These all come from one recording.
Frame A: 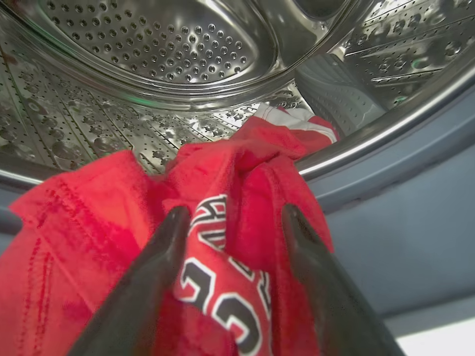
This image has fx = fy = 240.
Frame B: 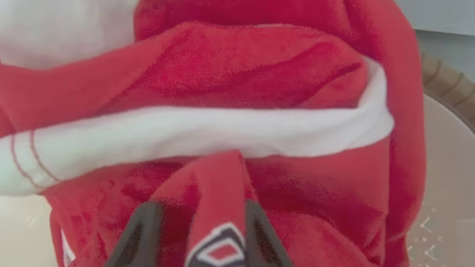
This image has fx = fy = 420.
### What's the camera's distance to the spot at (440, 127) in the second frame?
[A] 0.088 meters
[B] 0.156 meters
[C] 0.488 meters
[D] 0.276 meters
B

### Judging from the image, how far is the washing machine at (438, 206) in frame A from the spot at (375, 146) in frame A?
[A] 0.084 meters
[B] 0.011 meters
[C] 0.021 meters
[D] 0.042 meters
D

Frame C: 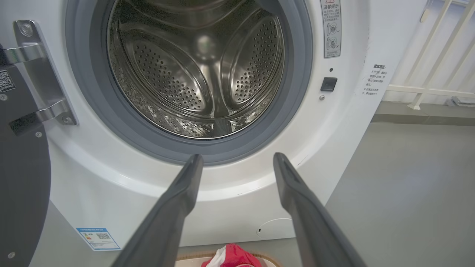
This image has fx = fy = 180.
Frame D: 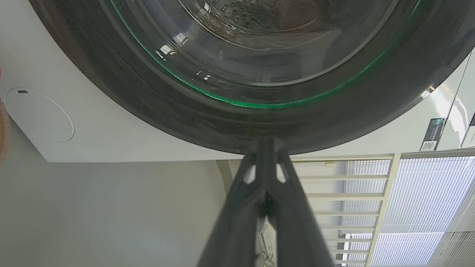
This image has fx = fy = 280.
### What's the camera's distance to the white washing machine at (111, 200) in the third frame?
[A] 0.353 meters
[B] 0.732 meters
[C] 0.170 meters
A

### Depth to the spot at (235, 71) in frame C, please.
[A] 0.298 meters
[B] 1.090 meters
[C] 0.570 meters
C

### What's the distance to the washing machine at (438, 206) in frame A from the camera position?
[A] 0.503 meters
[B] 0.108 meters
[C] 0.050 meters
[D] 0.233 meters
B

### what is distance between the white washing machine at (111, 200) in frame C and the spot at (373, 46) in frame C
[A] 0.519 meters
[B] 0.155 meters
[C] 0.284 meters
A

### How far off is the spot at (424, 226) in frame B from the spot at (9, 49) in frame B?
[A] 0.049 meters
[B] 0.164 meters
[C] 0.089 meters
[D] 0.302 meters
B

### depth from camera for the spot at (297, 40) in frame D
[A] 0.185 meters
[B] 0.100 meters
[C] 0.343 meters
C

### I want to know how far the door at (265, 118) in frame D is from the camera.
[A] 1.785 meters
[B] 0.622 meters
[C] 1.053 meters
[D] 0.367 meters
D

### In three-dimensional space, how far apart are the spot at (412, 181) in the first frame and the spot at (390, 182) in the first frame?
0.010 meters

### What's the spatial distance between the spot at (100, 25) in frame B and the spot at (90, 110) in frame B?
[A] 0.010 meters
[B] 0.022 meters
B

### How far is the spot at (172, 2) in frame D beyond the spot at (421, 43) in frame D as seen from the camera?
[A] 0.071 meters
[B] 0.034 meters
A

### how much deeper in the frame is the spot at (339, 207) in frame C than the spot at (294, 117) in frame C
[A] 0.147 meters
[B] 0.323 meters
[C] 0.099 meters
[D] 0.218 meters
B

